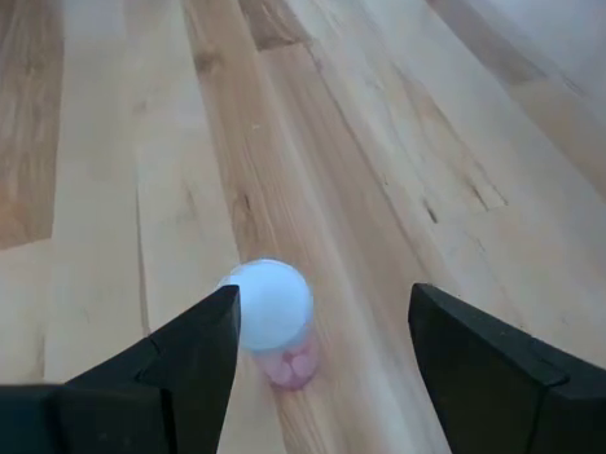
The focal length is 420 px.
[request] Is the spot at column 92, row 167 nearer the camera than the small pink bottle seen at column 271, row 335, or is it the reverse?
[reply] small pink bottle seen at column 271, row 335
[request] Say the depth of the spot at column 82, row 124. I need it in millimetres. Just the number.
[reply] 246
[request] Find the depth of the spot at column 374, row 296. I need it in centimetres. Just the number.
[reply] 17.8
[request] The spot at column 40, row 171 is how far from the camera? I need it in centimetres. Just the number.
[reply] 22.6
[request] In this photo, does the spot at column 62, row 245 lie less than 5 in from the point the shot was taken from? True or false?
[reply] False.
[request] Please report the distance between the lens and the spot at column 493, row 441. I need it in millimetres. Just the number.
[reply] 70
